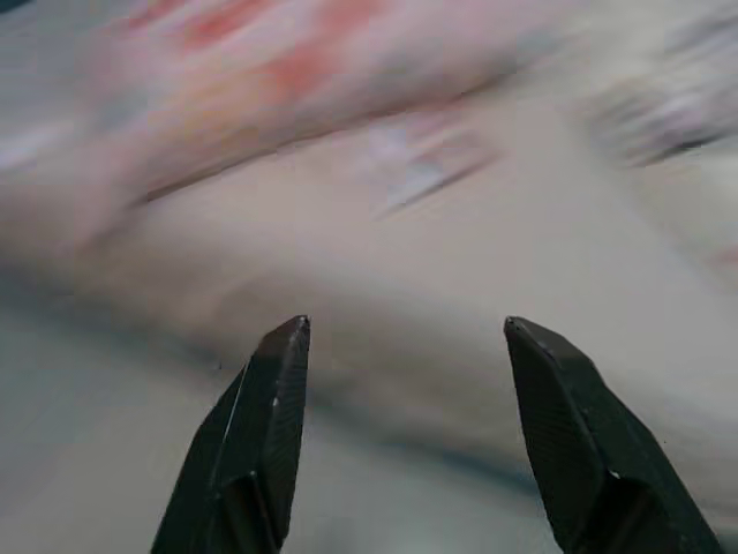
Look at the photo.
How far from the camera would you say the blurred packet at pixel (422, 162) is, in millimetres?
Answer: I'd estimate 640mm.
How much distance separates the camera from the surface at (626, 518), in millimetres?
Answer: It's about 68mm away.
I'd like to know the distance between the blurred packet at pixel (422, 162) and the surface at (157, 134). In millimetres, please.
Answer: Around 331mm, point to point.
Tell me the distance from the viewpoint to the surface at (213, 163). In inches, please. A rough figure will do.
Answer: 21in.
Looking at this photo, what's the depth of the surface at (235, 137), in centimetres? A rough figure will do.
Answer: That's 54cm.
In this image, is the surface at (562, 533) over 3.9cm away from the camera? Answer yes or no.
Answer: yes
